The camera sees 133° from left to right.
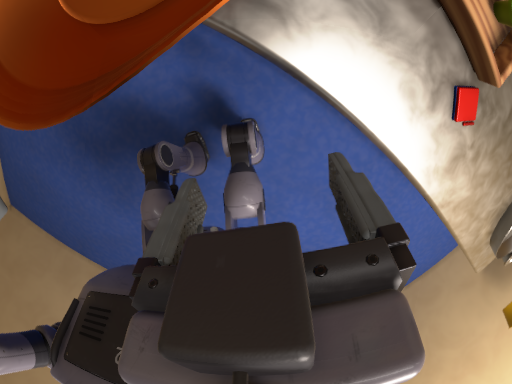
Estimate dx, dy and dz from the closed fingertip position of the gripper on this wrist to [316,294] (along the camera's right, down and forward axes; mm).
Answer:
(12, 38, -100)

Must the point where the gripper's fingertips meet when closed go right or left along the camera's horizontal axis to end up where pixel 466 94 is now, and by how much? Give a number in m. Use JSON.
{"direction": "right", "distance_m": 0.322}

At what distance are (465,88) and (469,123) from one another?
61 mm

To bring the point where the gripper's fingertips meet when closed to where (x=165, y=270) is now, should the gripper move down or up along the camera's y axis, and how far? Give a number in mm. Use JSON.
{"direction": "down", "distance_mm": 38}

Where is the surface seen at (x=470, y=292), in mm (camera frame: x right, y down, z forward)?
(2263, 1060, 1350)

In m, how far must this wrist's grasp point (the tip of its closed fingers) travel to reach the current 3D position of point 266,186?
1.146

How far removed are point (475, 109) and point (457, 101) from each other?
0.054 meters

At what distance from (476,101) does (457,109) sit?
53 mm

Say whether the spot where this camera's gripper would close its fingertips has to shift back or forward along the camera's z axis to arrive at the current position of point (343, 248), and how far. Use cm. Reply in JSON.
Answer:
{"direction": "back", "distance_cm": 8.9}

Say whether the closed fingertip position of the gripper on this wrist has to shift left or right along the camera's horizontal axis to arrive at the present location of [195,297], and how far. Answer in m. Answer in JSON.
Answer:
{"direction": "left", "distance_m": 0.018}

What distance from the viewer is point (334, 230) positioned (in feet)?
4.994

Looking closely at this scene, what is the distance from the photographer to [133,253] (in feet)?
5.747

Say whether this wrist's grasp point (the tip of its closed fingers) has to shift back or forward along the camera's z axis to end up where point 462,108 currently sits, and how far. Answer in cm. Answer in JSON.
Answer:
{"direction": "forward", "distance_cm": 6.2}

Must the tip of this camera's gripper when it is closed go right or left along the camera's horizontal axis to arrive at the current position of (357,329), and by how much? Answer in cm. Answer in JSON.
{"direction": "right", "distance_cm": 2.1}

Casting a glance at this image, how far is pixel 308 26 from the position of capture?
0.199 m

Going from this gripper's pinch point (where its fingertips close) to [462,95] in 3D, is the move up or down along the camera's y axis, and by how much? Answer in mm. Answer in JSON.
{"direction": "up", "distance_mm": 141}

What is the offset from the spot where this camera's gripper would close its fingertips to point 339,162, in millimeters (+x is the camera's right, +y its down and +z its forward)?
(47, -11, -28)

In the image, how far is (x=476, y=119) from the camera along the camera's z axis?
23.8 cm

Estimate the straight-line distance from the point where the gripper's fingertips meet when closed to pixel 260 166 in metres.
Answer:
1.074

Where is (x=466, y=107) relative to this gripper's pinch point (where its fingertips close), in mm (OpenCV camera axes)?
(331, -127, 60)
